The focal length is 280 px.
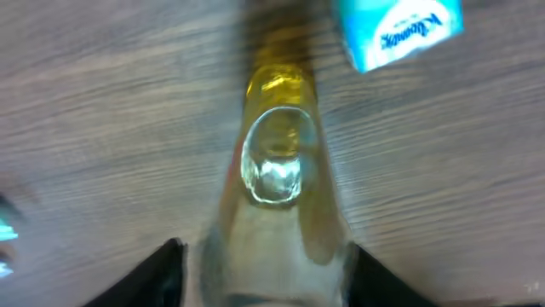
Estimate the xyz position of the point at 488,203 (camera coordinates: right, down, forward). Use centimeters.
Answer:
(18.1, 4.2, 22.6)

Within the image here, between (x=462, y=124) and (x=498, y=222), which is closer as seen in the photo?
(x=462, y=124)

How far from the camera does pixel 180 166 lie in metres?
0.21

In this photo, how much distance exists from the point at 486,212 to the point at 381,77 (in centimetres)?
16.3

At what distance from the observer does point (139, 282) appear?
64 mm

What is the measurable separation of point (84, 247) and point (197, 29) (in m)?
0.25

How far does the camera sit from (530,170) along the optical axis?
20.5 cm

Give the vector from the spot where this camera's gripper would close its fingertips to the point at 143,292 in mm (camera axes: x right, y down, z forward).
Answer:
(-29, -2, -32)

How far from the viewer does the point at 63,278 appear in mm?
312

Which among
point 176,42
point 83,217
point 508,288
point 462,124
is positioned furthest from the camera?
point 508,288

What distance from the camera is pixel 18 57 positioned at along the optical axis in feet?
0.56

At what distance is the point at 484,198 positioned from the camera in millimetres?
223

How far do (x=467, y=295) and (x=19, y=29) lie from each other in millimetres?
457

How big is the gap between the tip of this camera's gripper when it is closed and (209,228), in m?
0.17

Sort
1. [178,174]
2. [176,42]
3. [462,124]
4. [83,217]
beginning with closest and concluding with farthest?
[176,42] < [462,124] < [178,174] < [83,217]

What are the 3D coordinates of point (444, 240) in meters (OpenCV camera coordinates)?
(0.161, 0.081, 0.253)

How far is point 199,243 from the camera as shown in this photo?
267mm

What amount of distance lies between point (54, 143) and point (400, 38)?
0.24 meters

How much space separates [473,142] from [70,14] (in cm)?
27.1

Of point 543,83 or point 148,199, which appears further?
point 148,199

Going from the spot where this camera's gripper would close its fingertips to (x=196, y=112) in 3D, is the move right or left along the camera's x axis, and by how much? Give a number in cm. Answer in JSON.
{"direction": "left", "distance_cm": 5.0}

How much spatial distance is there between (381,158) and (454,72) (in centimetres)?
7.2

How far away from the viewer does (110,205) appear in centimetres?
24.2

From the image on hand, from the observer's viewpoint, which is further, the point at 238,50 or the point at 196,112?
the point at 196,112

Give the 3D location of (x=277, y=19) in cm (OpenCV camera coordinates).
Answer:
(0.4, -7.4, 15.4)

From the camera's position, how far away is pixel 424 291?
0.30 meters

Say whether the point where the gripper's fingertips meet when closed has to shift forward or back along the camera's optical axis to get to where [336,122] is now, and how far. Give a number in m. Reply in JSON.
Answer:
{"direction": "forward", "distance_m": 0.094}
